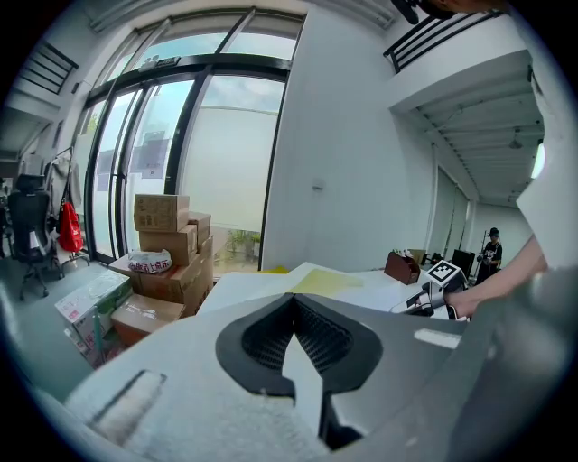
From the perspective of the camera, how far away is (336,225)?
3.780 feet

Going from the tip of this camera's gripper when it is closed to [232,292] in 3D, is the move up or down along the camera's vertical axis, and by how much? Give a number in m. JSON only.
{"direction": "down", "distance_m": 0.138}

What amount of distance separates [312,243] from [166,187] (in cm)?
146.4

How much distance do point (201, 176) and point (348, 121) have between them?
57.91 inches

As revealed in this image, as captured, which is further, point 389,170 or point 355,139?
point 389,170

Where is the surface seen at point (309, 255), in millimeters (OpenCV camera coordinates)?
(153, 236, 1147)

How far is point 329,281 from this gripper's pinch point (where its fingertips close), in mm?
390

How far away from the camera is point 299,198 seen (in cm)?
104.4

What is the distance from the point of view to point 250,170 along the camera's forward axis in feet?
3.991

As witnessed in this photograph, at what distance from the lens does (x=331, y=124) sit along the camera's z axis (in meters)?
0.986

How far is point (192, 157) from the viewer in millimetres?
1078

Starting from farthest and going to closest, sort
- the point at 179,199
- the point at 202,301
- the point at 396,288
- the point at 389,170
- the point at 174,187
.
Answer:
the point at 389,170 → the point at 174,187 → the point at 202,301 → the point at 179,199 → the point at 396,288

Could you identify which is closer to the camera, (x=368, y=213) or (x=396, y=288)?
(x=396, y=288)

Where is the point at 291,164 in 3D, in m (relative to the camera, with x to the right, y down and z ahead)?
(-0.001, -0.486, 0.982)

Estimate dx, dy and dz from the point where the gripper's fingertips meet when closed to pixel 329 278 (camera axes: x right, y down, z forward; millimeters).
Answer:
(126, 124, 347)

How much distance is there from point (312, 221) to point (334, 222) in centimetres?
20.1

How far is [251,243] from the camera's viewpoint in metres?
1.349

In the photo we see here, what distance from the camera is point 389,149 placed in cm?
115.0

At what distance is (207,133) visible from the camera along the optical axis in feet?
3.491

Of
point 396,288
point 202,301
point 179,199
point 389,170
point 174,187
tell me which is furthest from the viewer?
point 389,170

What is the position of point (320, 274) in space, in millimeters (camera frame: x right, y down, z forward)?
(103, 166, 467)

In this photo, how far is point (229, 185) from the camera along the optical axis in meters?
1.205

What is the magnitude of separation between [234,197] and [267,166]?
437mm

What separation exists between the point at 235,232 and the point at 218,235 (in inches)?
7.31

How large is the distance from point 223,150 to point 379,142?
156.0cm

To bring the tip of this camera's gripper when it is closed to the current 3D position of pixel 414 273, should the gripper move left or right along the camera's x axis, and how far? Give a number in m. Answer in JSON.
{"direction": "right", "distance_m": 0.575}

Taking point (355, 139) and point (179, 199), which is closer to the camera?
point (179, 199)
